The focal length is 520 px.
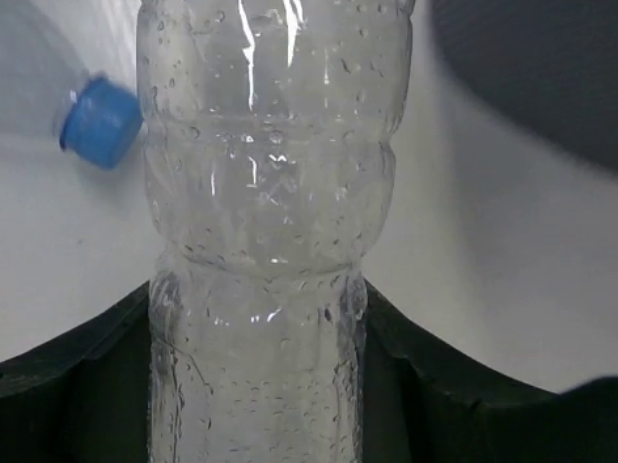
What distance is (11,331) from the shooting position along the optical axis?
0.215 meters

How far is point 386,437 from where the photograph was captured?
9.7 centimetres

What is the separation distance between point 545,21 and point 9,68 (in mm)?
217

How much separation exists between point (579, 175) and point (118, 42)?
24.1 centimetres

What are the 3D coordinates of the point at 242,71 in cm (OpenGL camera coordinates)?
(-1.3, 3.2, -10.0)

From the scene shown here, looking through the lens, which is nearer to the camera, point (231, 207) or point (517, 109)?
point (231, 207)

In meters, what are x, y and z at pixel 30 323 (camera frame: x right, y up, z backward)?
(-0.121, -0.040, -0.217)

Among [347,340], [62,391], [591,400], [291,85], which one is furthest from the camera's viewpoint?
[347,340]

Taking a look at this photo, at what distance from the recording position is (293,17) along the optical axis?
0.323 feet

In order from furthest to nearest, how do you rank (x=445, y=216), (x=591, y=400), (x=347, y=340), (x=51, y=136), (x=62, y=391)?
1. (x=445, y=216)
2. (x=51, y=136)
3. (x=347, y=340)
4. (x=62, y=391)
5. (x=591, y=400)

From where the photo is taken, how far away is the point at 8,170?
20.8cm

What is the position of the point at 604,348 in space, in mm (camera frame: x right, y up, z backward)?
(164, -65, -296)

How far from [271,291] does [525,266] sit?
0.207m

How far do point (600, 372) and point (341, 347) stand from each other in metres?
0.241

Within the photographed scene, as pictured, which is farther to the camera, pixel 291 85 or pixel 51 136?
pixel 51 136

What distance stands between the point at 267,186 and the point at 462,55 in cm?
19.0

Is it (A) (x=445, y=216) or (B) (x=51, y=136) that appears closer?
(B) (x=51, y=136)

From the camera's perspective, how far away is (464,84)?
0.258m

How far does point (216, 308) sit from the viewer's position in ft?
0.367

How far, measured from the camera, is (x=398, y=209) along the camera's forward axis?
25.6 centimetres

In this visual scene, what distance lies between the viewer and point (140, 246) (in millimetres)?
226

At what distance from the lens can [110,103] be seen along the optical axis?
0.568ft
